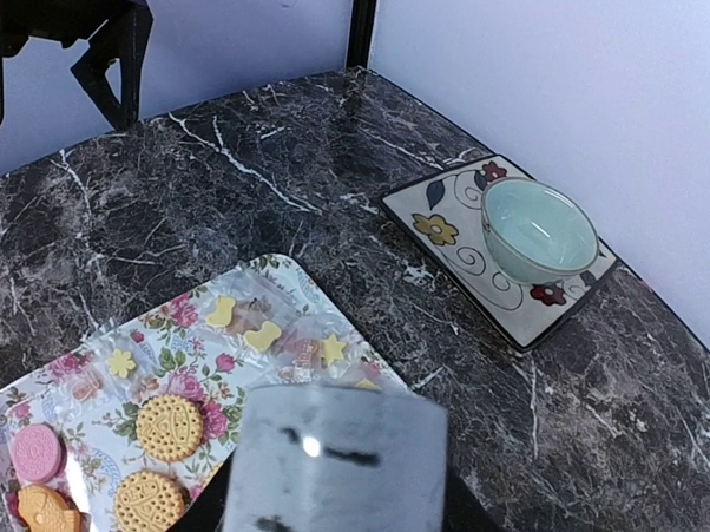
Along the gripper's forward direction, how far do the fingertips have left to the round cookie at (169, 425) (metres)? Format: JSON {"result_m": 0.102}
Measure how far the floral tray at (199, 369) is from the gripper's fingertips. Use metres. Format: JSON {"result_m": 0.215}
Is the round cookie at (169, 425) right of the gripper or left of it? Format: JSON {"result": "left"}
